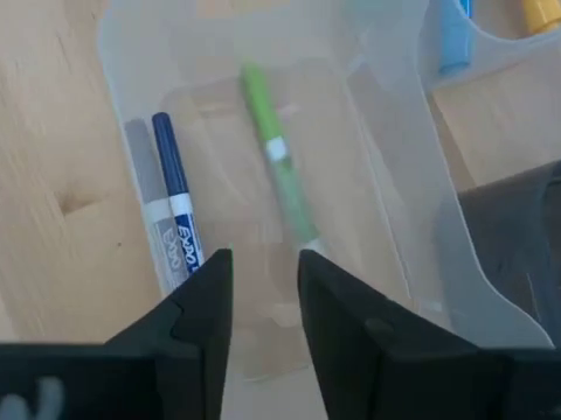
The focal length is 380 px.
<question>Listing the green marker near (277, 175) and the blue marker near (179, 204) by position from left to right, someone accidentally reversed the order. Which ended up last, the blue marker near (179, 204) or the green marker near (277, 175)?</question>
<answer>The blue marker.</answer>
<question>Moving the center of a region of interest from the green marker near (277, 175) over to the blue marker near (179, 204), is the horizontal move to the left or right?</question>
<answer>Left.</answer>
